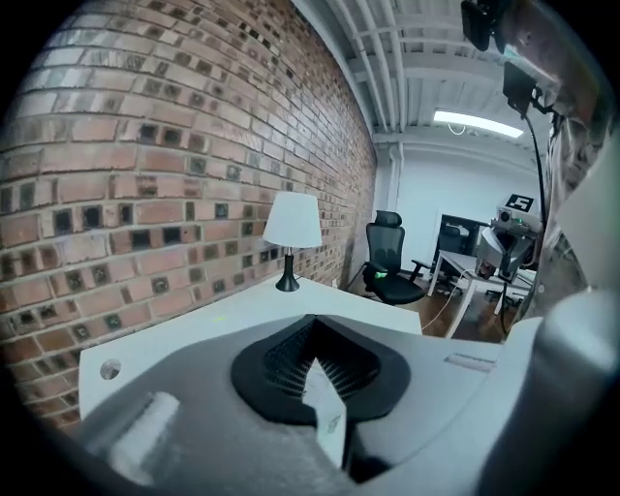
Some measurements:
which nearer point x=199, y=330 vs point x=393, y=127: point x=199, y=330
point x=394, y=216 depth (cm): 147.3
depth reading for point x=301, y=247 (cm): 43.6
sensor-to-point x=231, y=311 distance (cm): 37.8
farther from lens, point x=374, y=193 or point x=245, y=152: point x=374, y=193
